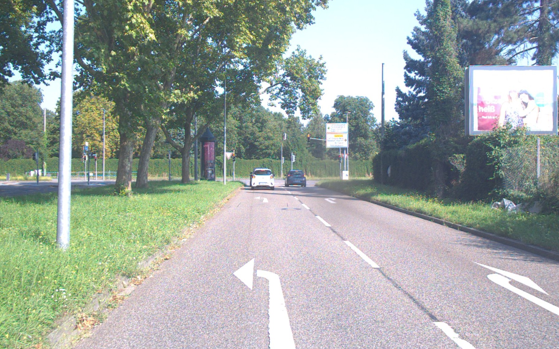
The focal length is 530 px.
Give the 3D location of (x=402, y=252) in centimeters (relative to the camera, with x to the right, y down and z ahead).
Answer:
(225, 137, 976)

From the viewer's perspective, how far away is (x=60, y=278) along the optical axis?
5.19 m

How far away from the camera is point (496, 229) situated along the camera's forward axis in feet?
40.9

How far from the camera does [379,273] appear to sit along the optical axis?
760 cm

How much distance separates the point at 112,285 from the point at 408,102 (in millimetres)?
34064

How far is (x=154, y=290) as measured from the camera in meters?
6.33

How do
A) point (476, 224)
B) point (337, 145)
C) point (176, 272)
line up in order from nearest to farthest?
point (176, 272), point (476, 224), point (337, 145)

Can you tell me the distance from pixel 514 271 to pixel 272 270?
3.67 metres

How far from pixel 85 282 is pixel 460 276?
16.7 ft

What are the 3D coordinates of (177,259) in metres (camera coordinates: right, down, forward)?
(-1.67, 1.32, 8.61)

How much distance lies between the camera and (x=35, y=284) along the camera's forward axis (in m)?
5.15

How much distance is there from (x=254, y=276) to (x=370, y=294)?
179 centimetres

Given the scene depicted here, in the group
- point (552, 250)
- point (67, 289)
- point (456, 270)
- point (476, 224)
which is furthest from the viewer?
point (476, 224)

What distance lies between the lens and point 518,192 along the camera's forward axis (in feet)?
57.0

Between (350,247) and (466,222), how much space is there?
207 inches

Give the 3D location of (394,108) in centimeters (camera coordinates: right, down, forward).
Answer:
(829, -455, 3833)

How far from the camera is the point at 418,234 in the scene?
40.9 feet

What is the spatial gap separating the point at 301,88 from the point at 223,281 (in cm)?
3846

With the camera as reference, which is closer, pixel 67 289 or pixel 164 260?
pixel 67 289

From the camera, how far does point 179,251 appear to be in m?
9.45

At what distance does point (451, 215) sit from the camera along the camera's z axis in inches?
616

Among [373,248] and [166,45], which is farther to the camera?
[166,45]
